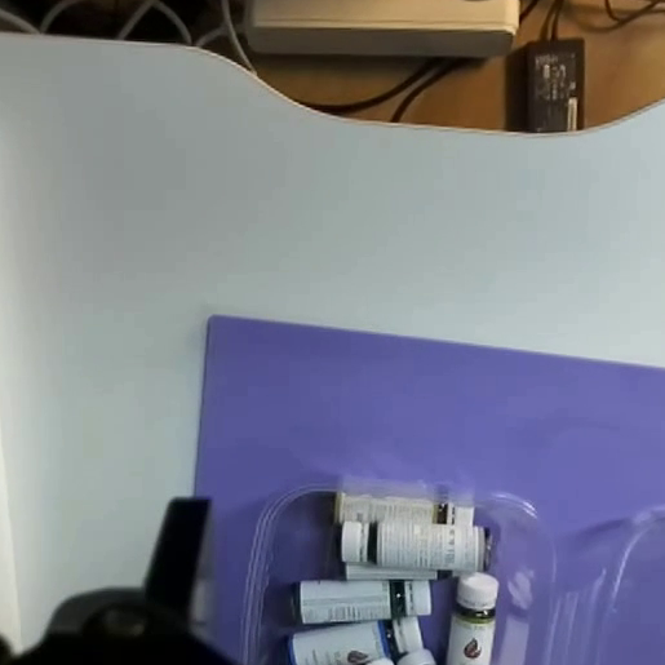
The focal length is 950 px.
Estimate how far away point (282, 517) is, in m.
0.543
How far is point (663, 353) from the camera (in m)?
0.503
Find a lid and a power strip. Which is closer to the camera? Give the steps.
Lid: at (475, 590), depth ≈ 52.1 cm
Power strip: at (297, 22), depth ≈ 110.2 cm
Compare the depths: 52.1 < 110.2
Closer: lid
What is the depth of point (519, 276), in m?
0.500
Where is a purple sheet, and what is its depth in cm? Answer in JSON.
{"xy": [584, 435], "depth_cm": 51.6}
